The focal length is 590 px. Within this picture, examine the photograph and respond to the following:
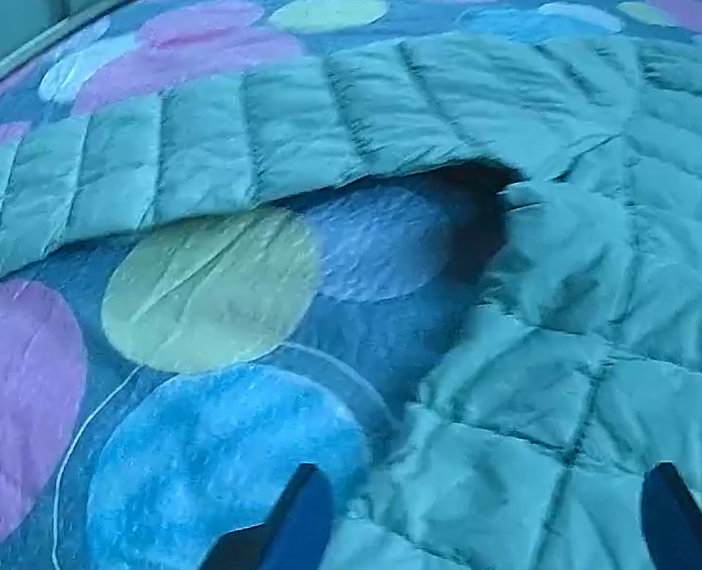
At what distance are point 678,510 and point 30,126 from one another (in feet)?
1.490

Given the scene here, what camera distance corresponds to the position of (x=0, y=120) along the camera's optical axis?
399mm

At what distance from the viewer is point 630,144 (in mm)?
311

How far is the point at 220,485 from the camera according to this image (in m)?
0.208

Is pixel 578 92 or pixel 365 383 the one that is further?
pixel 578 92

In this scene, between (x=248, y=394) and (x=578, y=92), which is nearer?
(x=248, y=394)

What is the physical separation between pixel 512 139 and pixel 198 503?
22.7 centimetres

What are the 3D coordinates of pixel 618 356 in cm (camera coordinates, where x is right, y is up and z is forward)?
(10.3, -2.7, 21.1)

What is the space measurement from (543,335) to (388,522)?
0.315 feet

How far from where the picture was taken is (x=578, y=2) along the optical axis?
52.7 cm

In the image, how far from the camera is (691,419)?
0.188 m

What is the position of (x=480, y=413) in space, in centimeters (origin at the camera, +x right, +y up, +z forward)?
(4.6, -4.6, 20.5)

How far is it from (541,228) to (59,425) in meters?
0.221

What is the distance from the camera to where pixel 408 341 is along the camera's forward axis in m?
0.247

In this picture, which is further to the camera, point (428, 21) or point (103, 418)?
point (428, 21)

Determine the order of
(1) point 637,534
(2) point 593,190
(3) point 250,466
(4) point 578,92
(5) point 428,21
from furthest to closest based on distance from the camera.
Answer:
(5) point 428,21 > (4) point 578,92 > (2) point 593,190 > (3) point 250,466 > (1) point 637,534

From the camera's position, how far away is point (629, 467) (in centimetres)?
18.1

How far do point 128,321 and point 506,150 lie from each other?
0.654 ft

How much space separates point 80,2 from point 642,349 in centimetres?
224.7

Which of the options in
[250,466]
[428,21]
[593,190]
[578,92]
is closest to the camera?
[250,466]

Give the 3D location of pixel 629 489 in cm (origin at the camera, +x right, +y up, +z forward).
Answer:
(9.2, -7.0, 17.5)

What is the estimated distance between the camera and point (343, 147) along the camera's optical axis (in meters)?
0.305

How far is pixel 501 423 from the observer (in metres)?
0.201
